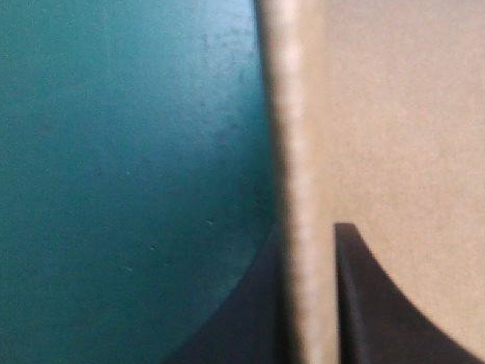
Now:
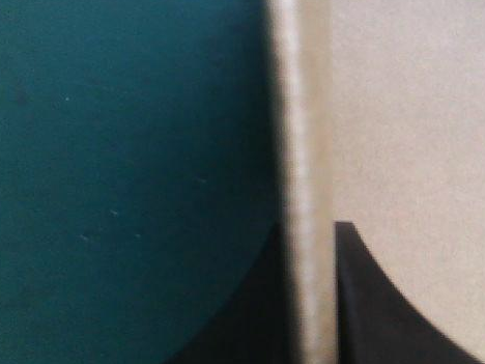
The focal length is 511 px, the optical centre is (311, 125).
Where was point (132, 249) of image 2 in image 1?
[164, 274]
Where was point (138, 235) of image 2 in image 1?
[169, 264]
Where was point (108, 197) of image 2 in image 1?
[151, 238]
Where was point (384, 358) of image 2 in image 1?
on the gripper
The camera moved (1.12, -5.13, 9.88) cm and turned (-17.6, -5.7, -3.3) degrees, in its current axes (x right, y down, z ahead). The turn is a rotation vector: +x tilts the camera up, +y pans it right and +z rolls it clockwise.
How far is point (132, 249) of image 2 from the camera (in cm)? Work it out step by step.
In image 1: (164, 274)
Lens distortion: small
Without the rotation = (164, 274) rotated by (17.6, 5.7, 3.3) degrees = (219, 105)
Parallax in y = 105 - 249 = -144 px
Pixels from centre = 105 - 125 = -20 px
Depth = (focal length * move down - pixels from centre * move ahead) / parallax = (511 * (-5.13) - (-20) * 9.88) / (-144) = (-2621.43 - (-197.6)) / (-144) = -2423.83 / (-144) = 16.8 cm
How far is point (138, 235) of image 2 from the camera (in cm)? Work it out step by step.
In image 1: (169, 264)
Lens distortion: small
Without the rotation = (169, 264) rotated by (17.6, 5.7, 3.3) degrees = (223, 96)
Parallax in y = 96 - 235 = -139 px
Pixels from centre = 96 - 125 = -29 px
Depth = (focal length * move down - pixels from centre * move ahead) / parallax = (511 * (-5.13) - (-29) * 9.88) / (-139) = (-2621.43 - (-286.52)) / (-139) = -2334.91 / (-139) = 16.8 cm
